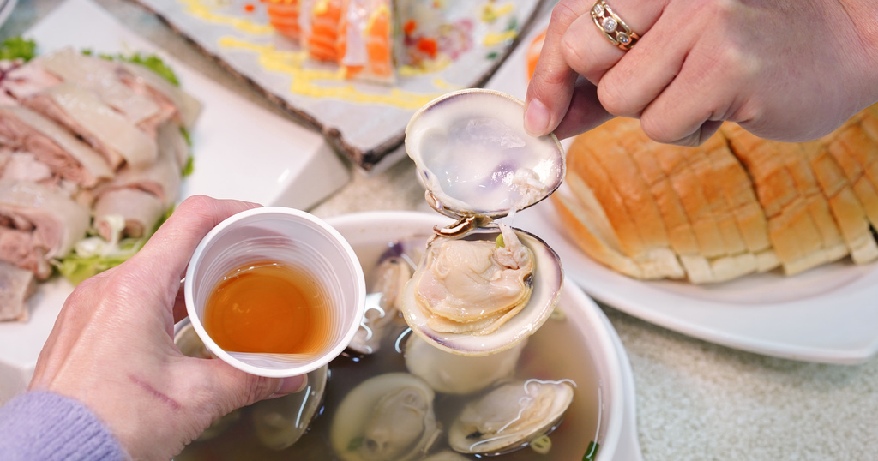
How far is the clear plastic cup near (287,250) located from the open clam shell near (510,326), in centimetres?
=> 9.2cm
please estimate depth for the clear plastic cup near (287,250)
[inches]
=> 10.5in
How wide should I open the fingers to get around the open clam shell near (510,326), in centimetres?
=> 5.9cm
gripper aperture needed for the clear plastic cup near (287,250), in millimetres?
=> 66mm
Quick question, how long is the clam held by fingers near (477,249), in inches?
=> 4.0in
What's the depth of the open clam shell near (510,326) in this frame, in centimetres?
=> 25.0cm
